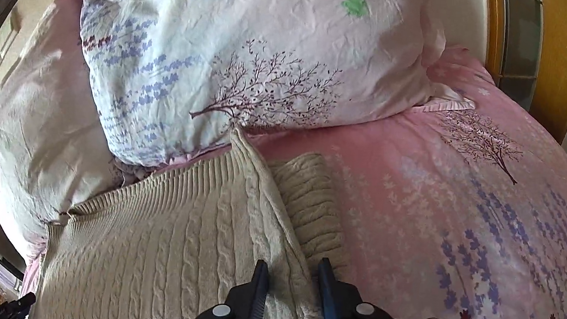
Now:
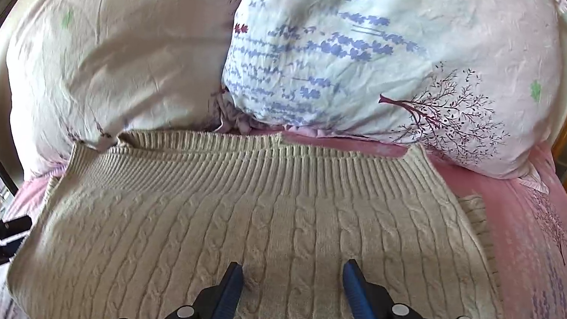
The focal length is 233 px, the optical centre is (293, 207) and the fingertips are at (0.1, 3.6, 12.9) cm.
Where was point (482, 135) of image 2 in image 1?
[303, 89]
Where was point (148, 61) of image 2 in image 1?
[62, 157]
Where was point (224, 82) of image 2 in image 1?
[111, 151]
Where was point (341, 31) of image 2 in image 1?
[145, 83]
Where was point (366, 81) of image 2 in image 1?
[175, 109]
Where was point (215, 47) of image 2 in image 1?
[98, 127]
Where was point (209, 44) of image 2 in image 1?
[93, 127]
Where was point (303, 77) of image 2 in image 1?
[141, 128]
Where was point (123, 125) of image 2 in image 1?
[69, 203]
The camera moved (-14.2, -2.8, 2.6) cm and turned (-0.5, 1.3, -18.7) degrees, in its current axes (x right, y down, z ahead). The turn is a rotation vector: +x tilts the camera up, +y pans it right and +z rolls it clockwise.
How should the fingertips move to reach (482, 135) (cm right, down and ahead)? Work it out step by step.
Match in image 1: (303, 89)
Lens distortion: too large to triangulate
Depth ≈ 15.8 cm
Right of the camera ≈ 18.0 cm
Down from the camera ≈ -6.9 cm
Offset = (right, down, depth) − fingertips = (18.0, -6.9, 15.8) − (0.1, 3.6, 12.9) = (17.9, -10.5, 2.9) cm
Between the fingers? no
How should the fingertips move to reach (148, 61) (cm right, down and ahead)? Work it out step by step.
Match in image 1: (62, 157)
Lens distortion: too large to triangulate
Depth ≈ 16.0 cm
Right of the camera ≈ -14.2 cm
Down from the camera ≈ -14.3 cm
Offset = (right, down, depth) − fingertips = (-14.2, -14.3, 16.0) − (0.1, 3.6, 12.9) = (-14.3, -17.9, 3.1) cm
Between the fingers? no
